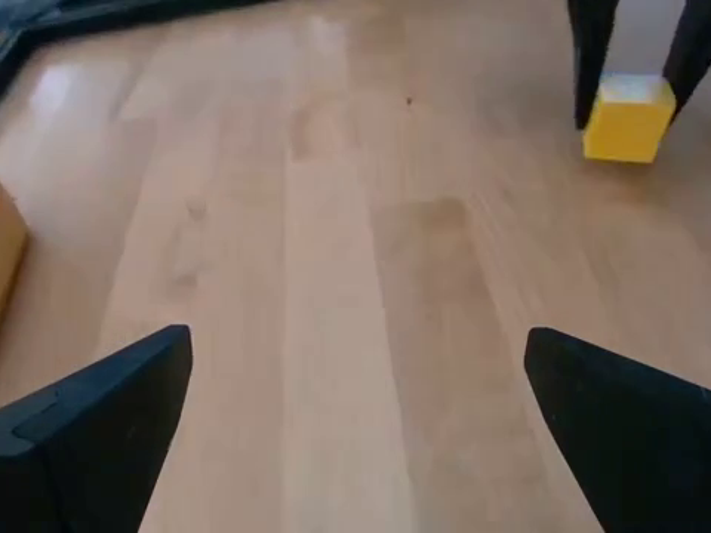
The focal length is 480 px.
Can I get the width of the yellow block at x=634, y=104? A grasp on the yellow block at x=634, y=104 requires a jaw opening of about 0.034 m.
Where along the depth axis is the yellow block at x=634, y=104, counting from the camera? In this image, the depth of the yellow block at x=634, y=104 is roughly 0.218 m.
